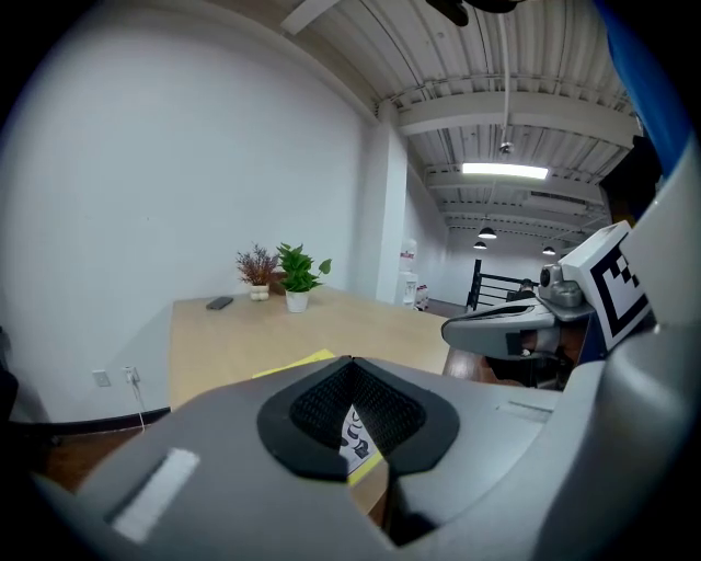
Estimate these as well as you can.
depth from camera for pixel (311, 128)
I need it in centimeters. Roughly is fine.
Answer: 102 cm.
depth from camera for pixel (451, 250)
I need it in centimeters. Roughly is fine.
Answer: 492 cm.
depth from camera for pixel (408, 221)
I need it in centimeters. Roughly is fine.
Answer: 274 cm.
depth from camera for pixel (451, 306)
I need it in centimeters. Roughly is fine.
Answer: 401 cm.
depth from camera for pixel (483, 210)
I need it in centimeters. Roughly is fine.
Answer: 385 cm.
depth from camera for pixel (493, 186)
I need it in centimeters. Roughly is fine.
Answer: 248 cm.
